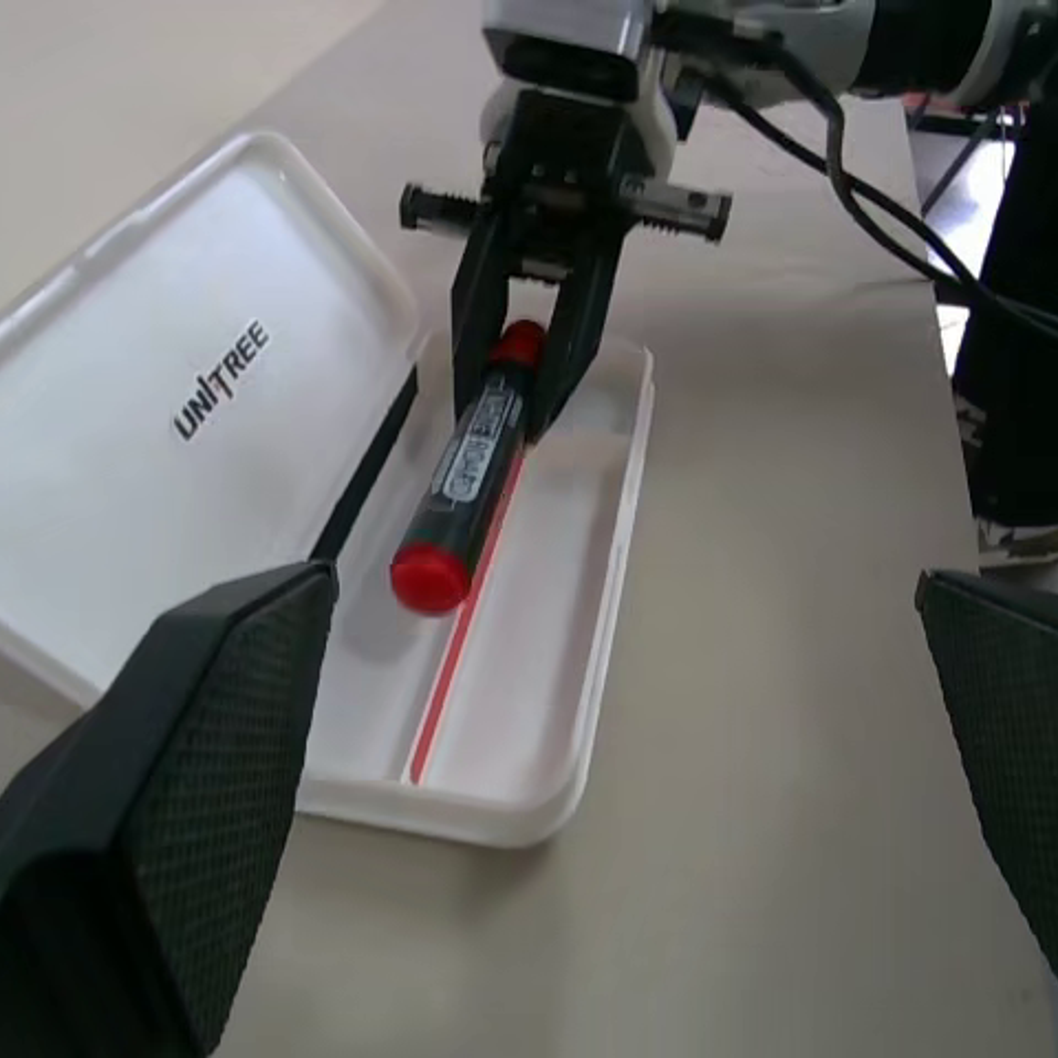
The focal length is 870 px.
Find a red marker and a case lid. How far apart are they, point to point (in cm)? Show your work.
Red marker: pixel (444, 545), depth ≈ 21.2 cm
Case lid: pixel (148, 435), depth ≈ 22.2 cm
Gap in the image plane ≈ 8.3 cm
Depth gap = 22.2 - 21.2 = 1.0 cm
Straight-line distance = sqrt(gap in the image plane^2 + depth gap^2) = sqrt(8.3^2 + 1.0^2) = 8.4 cm
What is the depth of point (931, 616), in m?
0.102
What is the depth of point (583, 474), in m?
0.291
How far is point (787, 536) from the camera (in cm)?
27.8
